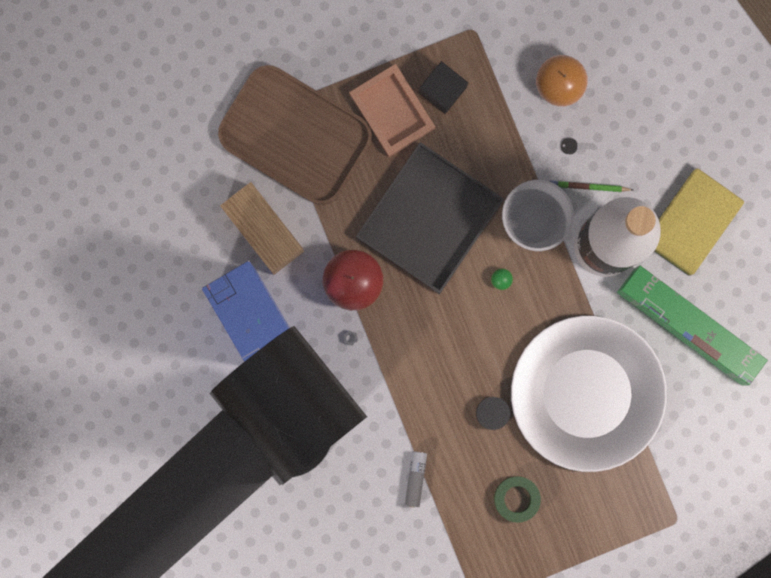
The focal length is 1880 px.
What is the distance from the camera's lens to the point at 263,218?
222.8 centimetres

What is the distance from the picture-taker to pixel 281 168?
2.278m

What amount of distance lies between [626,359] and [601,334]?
0.043 meters

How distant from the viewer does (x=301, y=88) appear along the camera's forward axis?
2.285m

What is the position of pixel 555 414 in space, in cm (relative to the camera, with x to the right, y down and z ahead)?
(20.4, 15.1, 226.1)

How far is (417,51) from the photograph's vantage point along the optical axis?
7.521 ft

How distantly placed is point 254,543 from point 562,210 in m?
0.543

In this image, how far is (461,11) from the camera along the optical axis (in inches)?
90.45

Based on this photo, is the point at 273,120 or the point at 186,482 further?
the point at 273,120

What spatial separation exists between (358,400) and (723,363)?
43.6cm

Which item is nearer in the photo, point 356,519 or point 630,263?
point 630,263

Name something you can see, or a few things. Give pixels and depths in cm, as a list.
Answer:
- cup (537, 215): 227.7 cm
- ball (501, 279): 224.9 cm

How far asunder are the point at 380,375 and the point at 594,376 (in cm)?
25.8

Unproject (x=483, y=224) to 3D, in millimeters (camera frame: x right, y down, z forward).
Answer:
(118, -78, 2276)

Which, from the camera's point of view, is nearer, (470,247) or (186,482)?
(186,482)

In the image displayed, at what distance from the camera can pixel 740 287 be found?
2.279 meters

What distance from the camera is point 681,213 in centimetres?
225.8

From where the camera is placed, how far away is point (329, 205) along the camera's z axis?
7.477ft
